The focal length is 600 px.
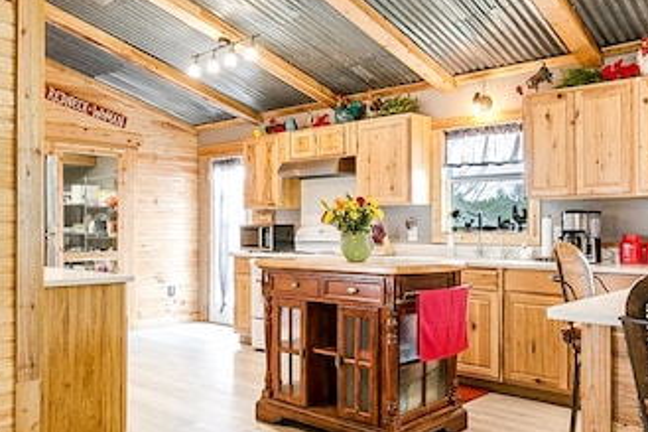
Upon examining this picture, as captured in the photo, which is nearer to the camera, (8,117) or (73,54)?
(8,117)

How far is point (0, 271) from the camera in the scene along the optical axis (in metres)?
2.51

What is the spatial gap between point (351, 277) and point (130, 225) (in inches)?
190

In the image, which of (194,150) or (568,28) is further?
(194,150)

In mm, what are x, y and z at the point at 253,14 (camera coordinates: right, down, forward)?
(-607, -1737, 5260)

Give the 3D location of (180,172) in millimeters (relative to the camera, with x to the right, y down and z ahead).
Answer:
(-1886, -570, 8034)

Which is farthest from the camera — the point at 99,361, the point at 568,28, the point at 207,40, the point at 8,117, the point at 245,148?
the point at 245,148

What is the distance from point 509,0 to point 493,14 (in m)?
0.21

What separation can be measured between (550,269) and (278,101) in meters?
3.89

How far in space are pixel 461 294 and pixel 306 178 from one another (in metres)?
3.55

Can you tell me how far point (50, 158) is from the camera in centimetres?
692

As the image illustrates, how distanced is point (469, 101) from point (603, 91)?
1397 millimetres

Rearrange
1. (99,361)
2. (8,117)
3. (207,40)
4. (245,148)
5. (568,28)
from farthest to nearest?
1. (245,148)
2. (207,40)
3. (568,28)
4. (99,361)
5. (8,117)

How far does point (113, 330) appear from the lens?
322 cm

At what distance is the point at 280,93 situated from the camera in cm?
680

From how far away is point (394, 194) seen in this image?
5.66 m

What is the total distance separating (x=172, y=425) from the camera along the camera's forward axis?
3829mm

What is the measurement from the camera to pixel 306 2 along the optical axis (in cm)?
492

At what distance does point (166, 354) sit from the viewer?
6.02 metres

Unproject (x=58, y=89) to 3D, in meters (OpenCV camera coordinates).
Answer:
(-3.02, -1.43, 7.00)

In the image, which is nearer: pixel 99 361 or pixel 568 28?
pixel 99 361

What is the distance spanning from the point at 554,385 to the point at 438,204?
82.6 inches

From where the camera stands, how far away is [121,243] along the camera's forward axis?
7.43 metres
